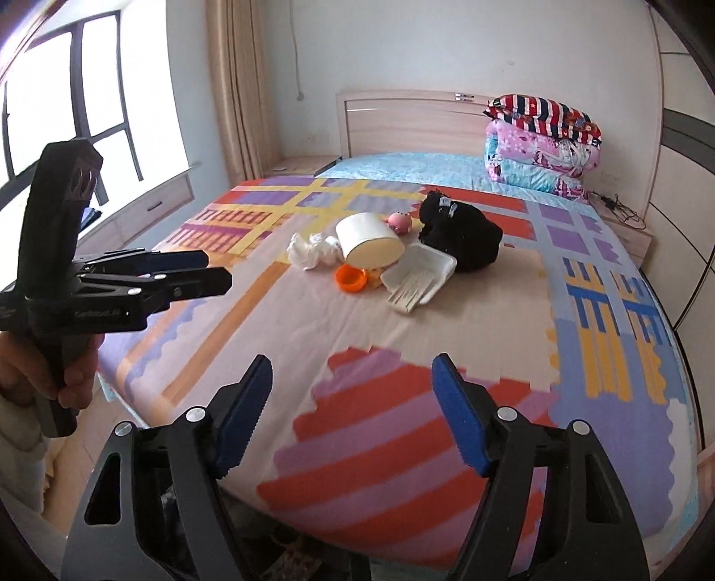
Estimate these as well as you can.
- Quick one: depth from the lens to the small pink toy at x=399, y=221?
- 0.325 metres
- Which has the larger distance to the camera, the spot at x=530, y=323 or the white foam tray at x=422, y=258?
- the white foam tray at x=422, y=258
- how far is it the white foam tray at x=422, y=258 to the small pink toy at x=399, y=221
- 0.078 metres
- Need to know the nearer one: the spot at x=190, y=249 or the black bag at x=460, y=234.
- the black bag at x=460, y=234
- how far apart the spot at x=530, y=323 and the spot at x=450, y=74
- 1.850 metres
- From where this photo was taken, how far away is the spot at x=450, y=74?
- 1.283 metres
